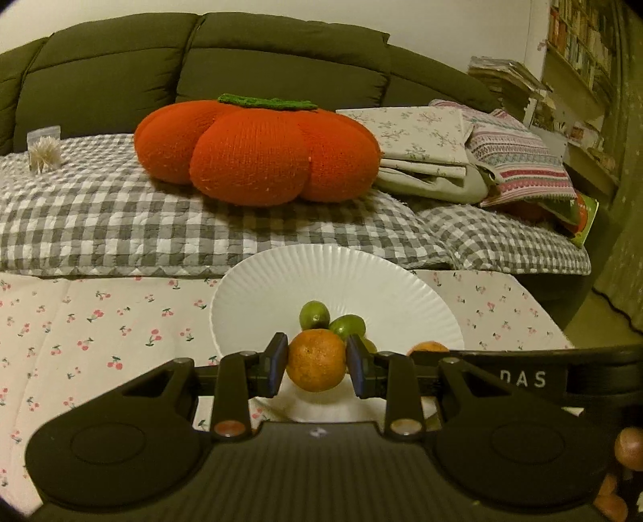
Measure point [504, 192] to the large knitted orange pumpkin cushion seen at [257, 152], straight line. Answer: I'd say 50.6 cm.
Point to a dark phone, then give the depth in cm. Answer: The camera can't see the dark phone from here.
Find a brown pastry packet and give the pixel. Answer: I can't find the brown pastry packet in this picture.
